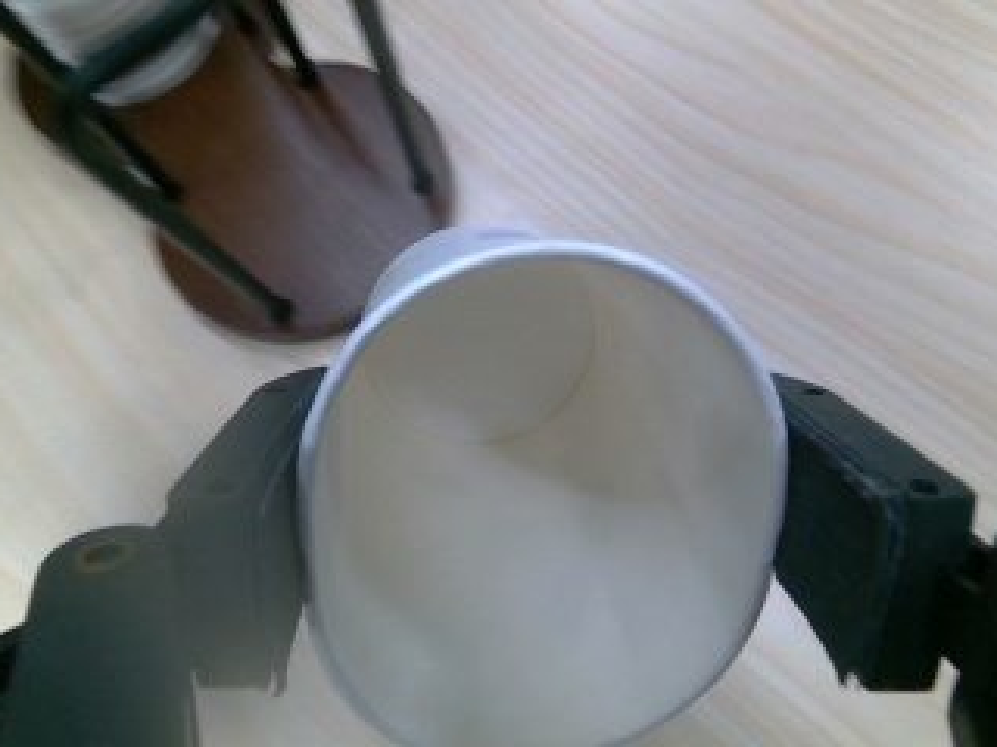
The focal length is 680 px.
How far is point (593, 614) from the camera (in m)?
0.099
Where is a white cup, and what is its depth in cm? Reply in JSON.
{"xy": [543, 459], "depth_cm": 14.8}
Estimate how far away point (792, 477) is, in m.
0.082
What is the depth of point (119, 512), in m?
0.221
